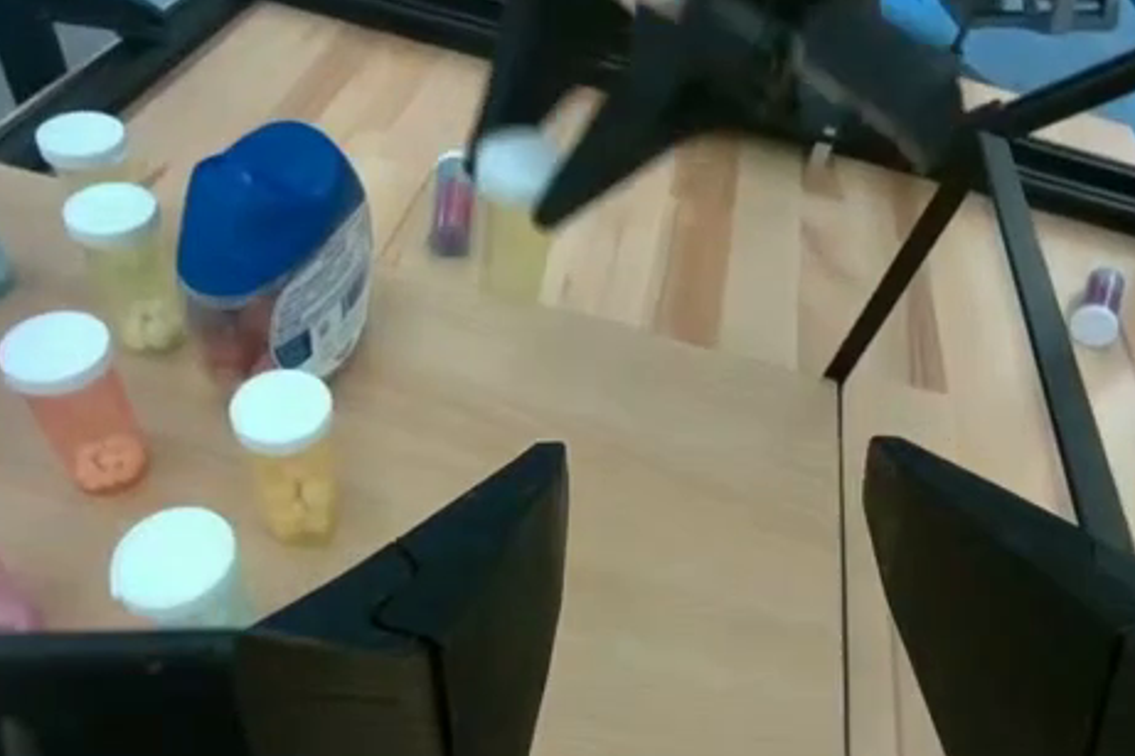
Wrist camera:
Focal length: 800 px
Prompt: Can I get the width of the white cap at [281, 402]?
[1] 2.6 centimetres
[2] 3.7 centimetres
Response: 1

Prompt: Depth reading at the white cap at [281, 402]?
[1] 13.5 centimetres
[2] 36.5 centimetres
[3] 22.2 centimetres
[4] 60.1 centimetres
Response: 3

